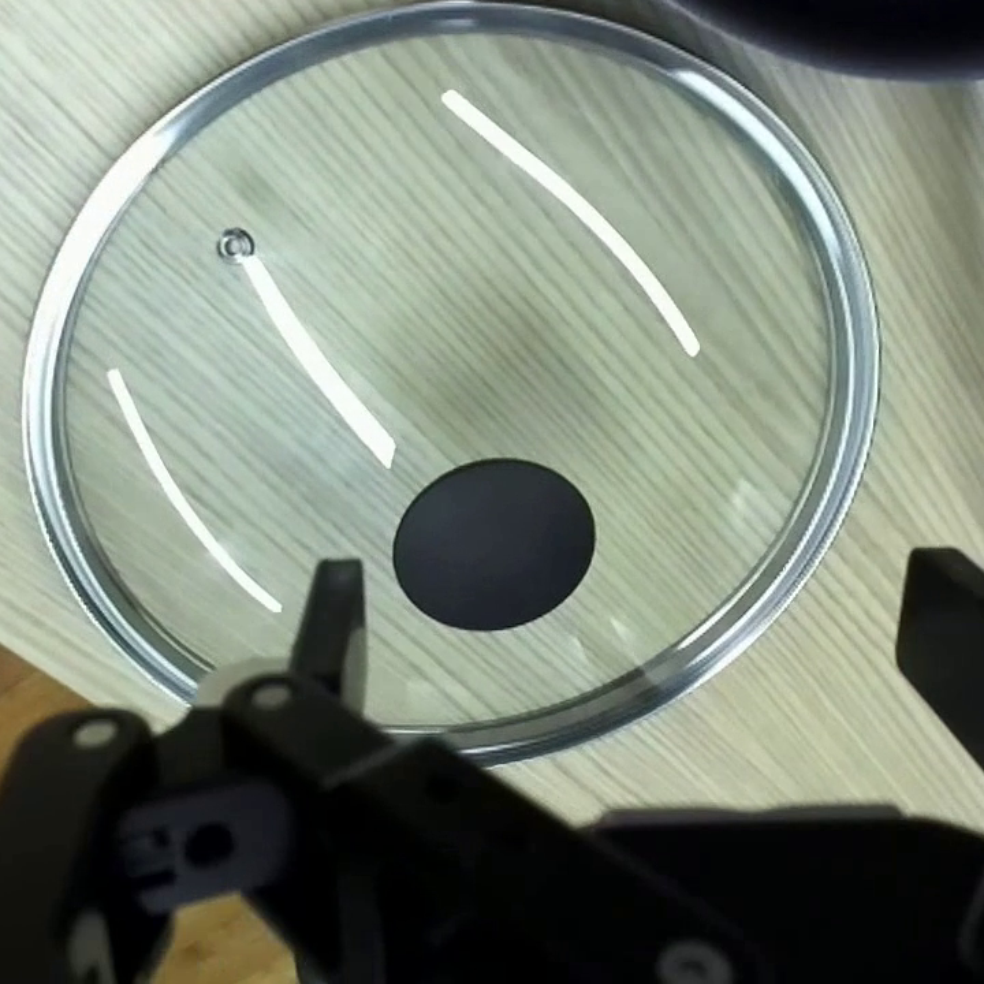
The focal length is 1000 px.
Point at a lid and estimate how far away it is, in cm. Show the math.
Location: (453, 332)
Edges: (44, 290), (864, 453)
Size in pixels = √((864 - 44)² + (453 - 290)²) = 836 px
Actual size ≈ 28.6 cm
Distance = focal length · actual size / size in pixels = 1000 · 28.6 / 836 = 34.2 cm
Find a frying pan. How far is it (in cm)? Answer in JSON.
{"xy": [902, 38], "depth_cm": 24.5}
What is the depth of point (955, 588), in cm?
14.4
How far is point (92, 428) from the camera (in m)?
0.329
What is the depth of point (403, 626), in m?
0.384
